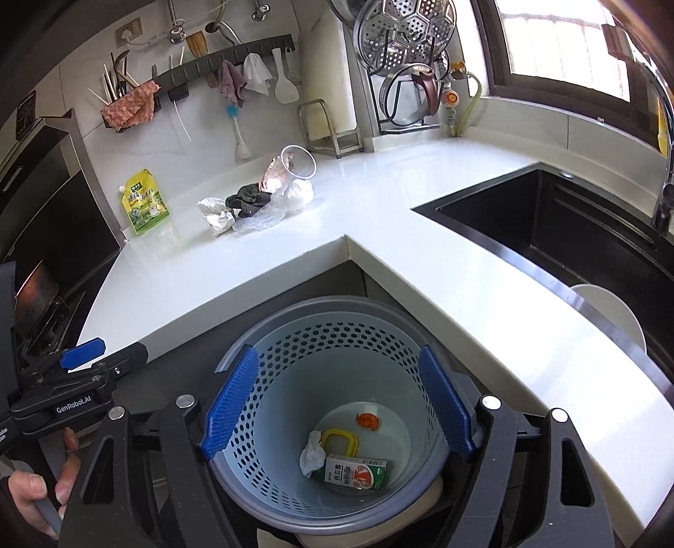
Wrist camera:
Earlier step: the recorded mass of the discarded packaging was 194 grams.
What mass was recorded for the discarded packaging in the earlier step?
The recorded mass of the discarded packaging was 194 grams.
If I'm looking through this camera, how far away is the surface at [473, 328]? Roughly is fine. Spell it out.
Seventeen centimetres
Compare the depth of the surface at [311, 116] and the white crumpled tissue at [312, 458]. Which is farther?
The surface at [311, 116]
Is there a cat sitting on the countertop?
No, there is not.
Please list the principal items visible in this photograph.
A perforated basket, a white countertop, a black sink, a window, hanging utensils, a yellow-green pouch and a gripper are visible.
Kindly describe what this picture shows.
The picture shows a kitchen corner in which a gripper with blue pads is positioned around a perforated bin beneath a white countertop, with a sink to the right.
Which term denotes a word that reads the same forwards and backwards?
A palindrome.
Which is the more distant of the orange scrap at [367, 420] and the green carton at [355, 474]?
The orange scrap
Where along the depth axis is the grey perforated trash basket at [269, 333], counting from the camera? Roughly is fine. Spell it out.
Thirty-two centimetres
